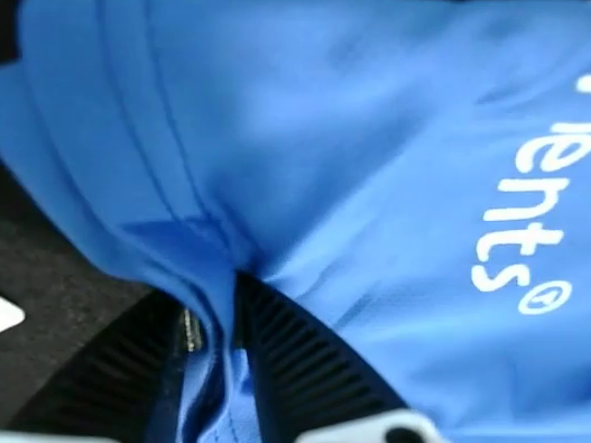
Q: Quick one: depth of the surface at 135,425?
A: 8.0 centimeters
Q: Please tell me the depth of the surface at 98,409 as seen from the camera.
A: 8.2 centimeters
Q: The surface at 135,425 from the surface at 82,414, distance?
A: 0.9 centimeters
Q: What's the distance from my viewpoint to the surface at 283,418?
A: 8.5 centimeters
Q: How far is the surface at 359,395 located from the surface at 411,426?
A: 1.1 centimeters
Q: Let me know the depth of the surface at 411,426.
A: 8.1 centimeters
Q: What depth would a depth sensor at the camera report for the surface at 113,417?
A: 8.1 centimeters
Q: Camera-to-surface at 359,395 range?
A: 8.9 centimeters
